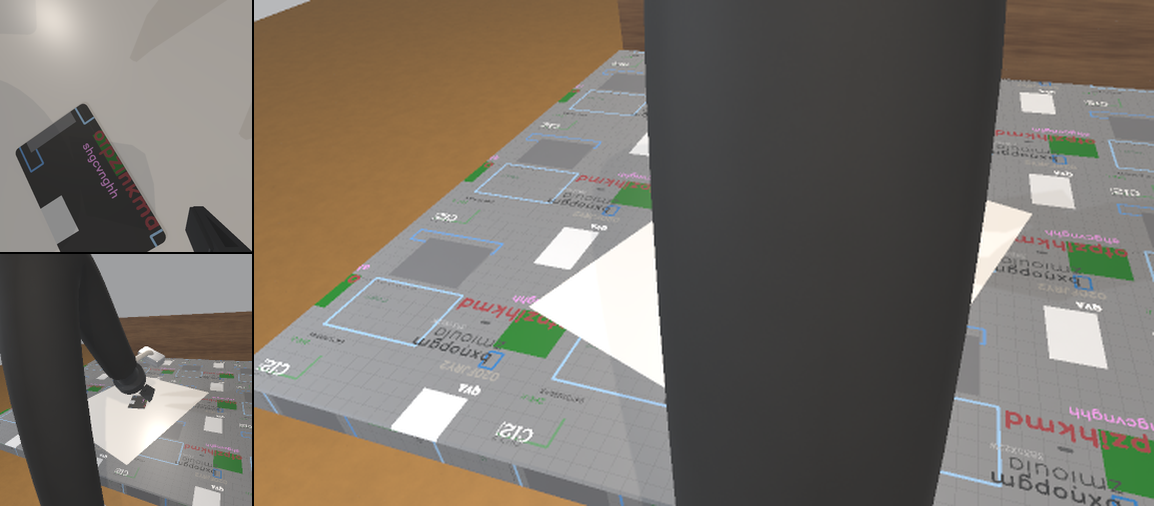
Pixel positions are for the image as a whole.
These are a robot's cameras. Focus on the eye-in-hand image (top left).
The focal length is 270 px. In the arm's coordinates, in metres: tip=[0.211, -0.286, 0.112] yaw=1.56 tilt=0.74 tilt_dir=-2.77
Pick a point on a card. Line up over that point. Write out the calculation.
Card: at (86, 189)
Where the gripper would land if lowered straight down: (115, 210)
Error right in the image ≈ -0.016 m
Error up in the image ≈ 0.012 m
Image right, in the arm's axes = (cos(yaw), sin(yaw)) = (cos(1.56), sin(1.56)) = (0.011, 1.000)
Image up, in the arm's axes = (-sin(yaw), cos(yaw)) = (-1.000, 0.011)
Move = error right * image right + error up * image up = -0.016 * (0.011, 1.000) + 0.012 * (-1.000, 0.011) = (-0.012, -0.016) m
New position = tip + move = (0.211, -0.286) + (-0.012, -0.016) = (0.199, -0.302) m
Distance to move = sqrt((-0.012)^2 + (-0.016)^2) = 0.02000 m
Already lined up (within 0.02 m)? 0.02000 >= 0.02, so no
